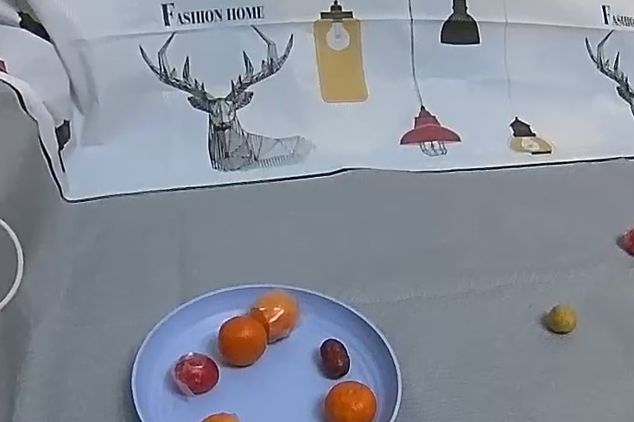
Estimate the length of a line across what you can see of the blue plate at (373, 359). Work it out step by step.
Physical span ≈ 19.8 cm
Edge pixels: (131, 372), (400, 402)
Span in pixels = sqrt((400 - 131)^2 + (402 - 372)^2) = 271 px
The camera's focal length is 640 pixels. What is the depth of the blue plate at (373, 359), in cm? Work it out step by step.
Depth = focal length * physical span / span in pixels = 640 * 19.8 / 271 = 46.8 cm
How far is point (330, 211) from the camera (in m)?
0.660
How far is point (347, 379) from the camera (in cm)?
48.3
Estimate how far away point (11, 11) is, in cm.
68.5
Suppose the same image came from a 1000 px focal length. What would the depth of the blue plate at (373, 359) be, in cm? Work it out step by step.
Depth = focal length * physical span / span in pixels = 1000 * 19.8 / 271 = 73.1 cm
